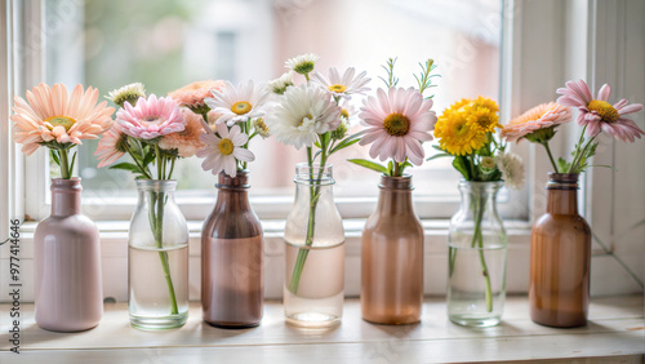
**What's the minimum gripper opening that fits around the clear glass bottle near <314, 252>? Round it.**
About 5 cm

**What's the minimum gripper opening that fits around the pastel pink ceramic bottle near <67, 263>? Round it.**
About 6 cm

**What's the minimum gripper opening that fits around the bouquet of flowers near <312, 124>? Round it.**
About 8 cm

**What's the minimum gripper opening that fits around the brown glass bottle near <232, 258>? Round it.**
About 5 cm

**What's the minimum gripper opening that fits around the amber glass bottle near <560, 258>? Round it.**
About 5 cm

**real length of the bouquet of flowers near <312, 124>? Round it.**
About 20 cm

